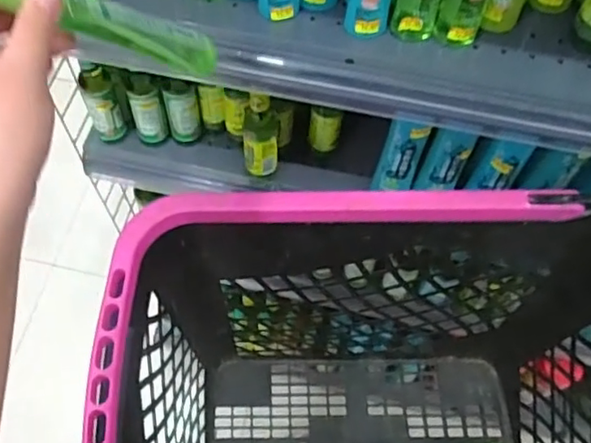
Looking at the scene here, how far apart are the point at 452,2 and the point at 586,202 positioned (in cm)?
23.6

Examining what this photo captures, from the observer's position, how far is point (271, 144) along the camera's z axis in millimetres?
680

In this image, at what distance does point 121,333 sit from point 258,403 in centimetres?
44.8

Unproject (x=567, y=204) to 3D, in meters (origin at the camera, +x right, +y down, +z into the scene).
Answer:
(0.258, -0.015, 0.580)

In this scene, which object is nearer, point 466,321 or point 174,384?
point 174,384

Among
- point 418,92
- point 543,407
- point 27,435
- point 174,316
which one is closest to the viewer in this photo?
point 418,92

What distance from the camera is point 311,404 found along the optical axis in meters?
0.91

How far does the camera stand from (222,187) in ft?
2.56

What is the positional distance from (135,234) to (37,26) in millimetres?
264

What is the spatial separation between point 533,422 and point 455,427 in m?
0.12

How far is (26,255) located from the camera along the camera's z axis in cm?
145.3

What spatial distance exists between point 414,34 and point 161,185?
392mm

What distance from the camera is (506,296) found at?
768 mm

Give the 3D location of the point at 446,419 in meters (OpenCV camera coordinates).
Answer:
(0.232, 0.306, 0.915)

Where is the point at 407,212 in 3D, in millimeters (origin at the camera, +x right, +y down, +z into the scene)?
(108, -8, 584)

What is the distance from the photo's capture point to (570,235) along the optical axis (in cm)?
71.8

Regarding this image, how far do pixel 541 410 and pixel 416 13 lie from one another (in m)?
0.58

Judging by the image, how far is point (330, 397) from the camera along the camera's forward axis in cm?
91.2

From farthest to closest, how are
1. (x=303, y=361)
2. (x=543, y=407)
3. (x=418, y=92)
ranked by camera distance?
1. (x=303, y=361)
2. (x=543, y=407)
3. (x=418, y=92)

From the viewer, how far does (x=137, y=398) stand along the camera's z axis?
1.824 ft

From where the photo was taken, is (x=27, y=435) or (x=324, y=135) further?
(x=27, y=435)

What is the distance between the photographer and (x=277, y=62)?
0.53m
